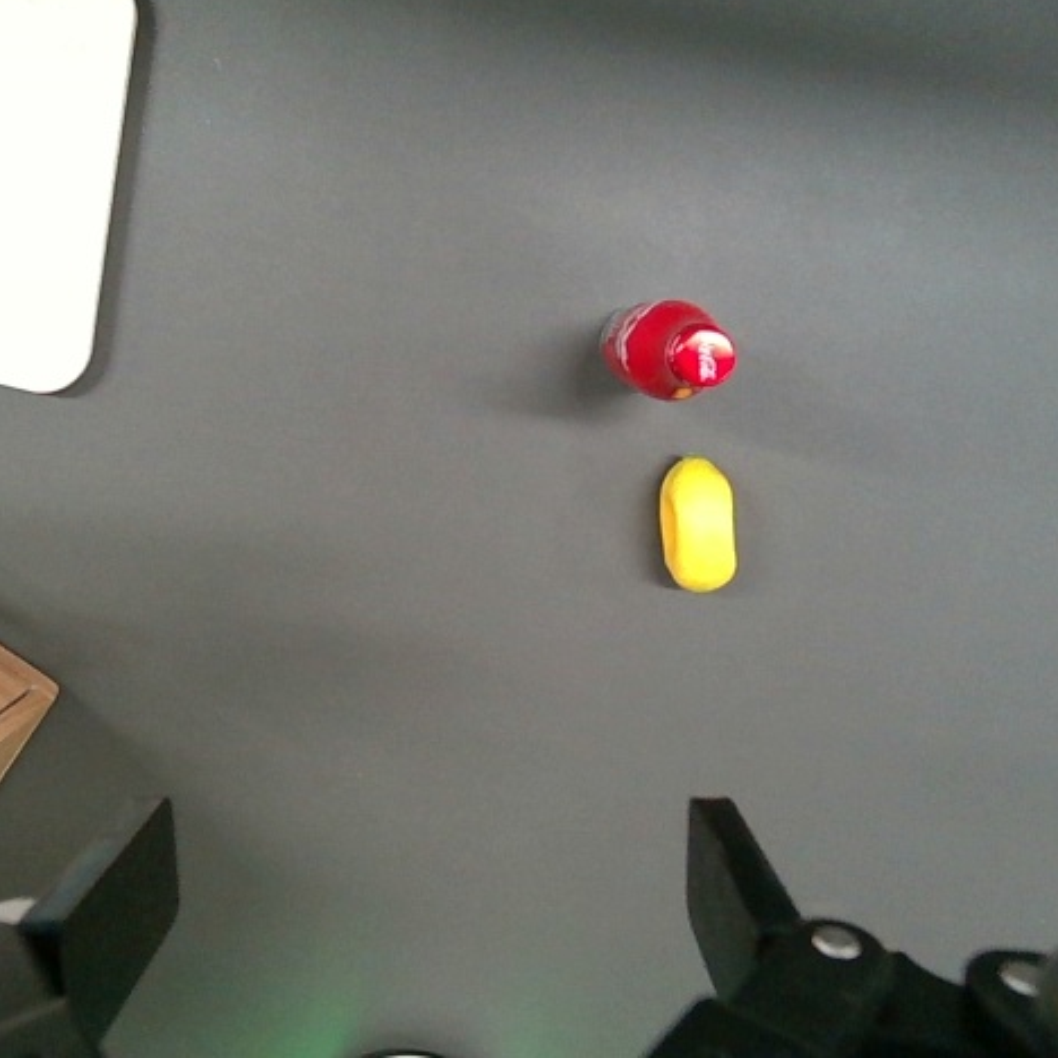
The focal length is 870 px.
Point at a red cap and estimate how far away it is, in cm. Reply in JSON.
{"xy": [699, 356], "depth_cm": 37.6}
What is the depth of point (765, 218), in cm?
52.8
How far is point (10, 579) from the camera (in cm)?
58.7
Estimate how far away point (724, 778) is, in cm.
60.5
